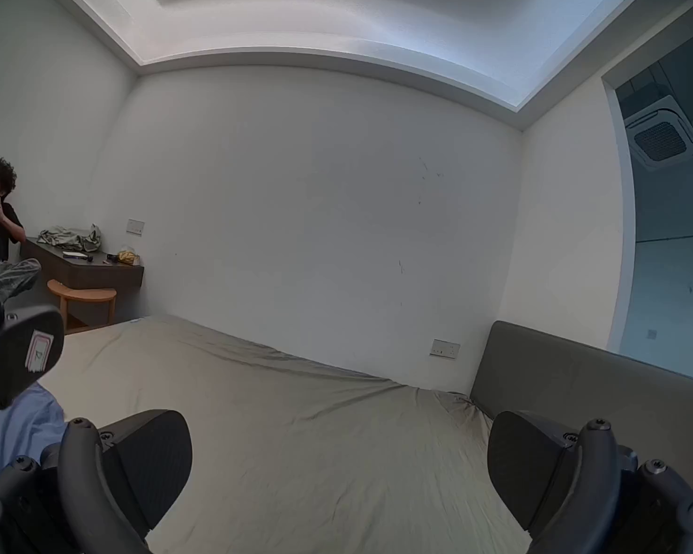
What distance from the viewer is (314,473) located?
575 mm

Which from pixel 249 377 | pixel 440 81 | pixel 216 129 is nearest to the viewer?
pixel 249 377

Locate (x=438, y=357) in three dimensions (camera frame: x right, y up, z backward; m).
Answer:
(0.544, -0.470, -1.465)

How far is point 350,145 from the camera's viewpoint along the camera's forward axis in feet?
4.847

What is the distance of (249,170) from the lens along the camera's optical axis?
147.5cm

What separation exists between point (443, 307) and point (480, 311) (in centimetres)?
24.5

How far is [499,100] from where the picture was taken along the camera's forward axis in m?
1.338

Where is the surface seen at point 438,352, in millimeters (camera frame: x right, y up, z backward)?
(542, -441, -1466)

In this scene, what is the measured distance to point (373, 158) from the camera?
4.845 feet

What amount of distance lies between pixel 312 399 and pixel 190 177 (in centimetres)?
153.0

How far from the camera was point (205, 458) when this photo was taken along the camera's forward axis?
496mm

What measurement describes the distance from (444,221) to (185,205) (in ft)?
5.279

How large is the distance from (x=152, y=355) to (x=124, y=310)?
0.983 m

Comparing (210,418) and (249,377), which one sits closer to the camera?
(210,418)

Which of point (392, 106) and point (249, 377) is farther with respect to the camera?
point (392, 106)

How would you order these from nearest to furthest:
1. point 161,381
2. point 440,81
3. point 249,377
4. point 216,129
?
point 161,381, point 249,377, point 440,81, point 216,129

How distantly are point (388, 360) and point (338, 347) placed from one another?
303mm

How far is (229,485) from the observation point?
44.1 centimetres

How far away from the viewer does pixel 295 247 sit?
1472 mm

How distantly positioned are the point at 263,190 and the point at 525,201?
162.0cm

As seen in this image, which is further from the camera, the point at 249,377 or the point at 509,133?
the point at 509,133

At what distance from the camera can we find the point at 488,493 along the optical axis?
1.815 feet

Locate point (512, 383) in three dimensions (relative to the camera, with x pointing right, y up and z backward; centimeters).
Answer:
(81.7, -51.3, -107.3)
